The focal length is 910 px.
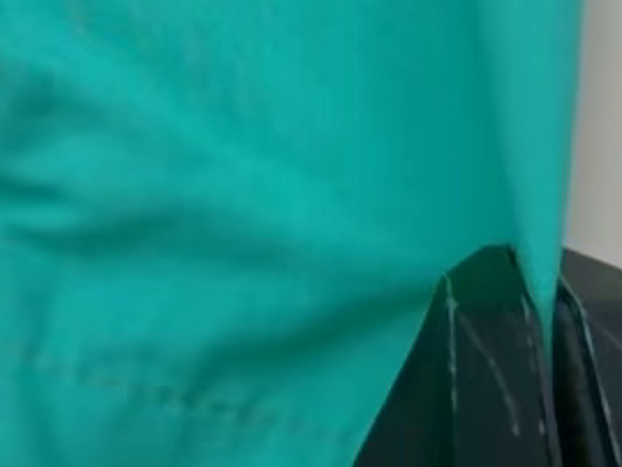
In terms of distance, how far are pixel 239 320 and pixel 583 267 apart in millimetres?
43

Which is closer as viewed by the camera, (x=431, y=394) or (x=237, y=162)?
(x=431, y=394)

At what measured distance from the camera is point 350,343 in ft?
0.344

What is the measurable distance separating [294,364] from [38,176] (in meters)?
0.037

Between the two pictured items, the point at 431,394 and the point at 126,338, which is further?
the point at 126,338

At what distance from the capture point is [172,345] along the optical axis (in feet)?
0.351

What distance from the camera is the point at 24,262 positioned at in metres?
0.111

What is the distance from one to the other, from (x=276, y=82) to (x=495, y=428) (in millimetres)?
59

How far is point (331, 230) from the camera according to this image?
0.342ft

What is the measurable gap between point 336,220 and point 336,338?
0.044 ft

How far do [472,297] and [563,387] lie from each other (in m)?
0.011

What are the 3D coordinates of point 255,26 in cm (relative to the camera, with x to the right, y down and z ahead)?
(-0.7, -2.6, 11.3)

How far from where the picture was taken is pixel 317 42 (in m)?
0.111

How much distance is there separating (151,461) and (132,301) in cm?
1.8

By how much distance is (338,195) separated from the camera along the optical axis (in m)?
0.106

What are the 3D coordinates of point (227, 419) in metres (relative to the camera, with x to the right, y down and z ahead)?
(-0.009, 0.021, 0.105)

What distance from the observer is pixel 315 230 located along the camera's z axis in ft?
0.343

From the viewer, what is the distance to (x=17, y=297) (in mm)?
110

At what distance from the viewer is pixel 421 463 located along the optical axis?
0.065 m

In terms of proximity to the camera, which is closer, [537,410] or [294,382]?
[537,410]

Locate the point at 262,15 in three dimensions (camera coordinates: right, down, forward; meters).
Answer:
(-0.006, -0.027, 0.113)
